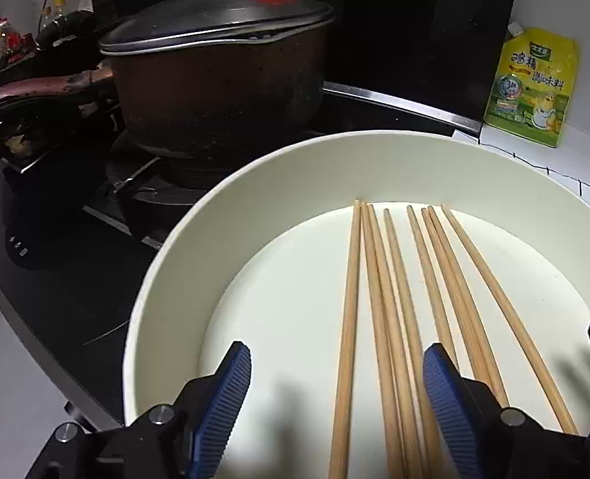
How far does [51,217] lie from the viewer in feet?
1.005

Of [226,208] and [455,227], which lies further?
[455,227]

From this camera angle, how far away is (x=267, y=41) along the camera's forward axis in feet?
0.601

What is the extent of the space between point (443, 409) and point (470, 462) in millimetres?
26

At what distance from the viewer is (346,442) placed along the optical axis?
0.447ft

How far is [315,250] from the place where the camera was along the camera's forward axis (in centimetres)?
22.1

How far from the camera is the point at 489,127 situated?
0.426m

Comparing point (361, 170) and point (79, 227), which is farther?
point (79, 227)

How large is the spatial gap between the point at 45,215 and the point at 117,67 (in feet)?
0.680

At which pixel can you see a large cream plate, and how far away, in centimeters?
[180, 243], 15.6 centimeters

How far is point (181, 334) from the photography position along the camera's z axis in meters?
0.154

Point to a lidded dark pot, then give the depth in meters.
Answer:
[219, 75], 0.197 meters

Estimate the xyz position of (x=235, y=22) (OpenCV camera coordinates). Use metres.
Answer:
(-0.039, -0.131, 0.177)

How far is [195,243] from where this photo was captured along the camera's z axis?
167 millimetres

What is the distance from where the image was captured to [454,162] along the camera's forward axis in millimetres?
226

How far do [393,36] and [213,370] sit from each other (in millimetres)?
452

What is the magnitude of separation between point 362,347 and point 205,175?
0.546 feet

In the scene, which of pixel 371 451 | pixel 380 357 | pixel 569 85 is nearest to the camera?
pixel 371 451

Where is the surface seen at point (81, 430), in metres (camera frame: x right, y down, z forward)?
(-0.057, 0.047, 0.066)
